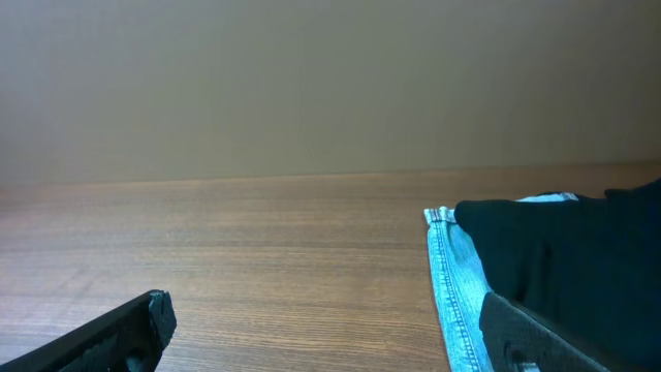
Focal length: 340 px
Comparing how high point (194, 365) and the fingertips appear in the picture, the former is lower.
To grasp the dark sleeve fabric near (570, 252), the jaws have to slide right.
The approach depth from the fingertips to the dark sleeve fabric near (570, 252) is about 213 millimeters.
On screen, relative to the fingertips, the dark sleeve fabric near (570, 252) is higher.
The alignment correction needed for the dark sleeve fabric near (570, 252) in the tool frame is 250 millimeters to the right and 135 millimeters down.
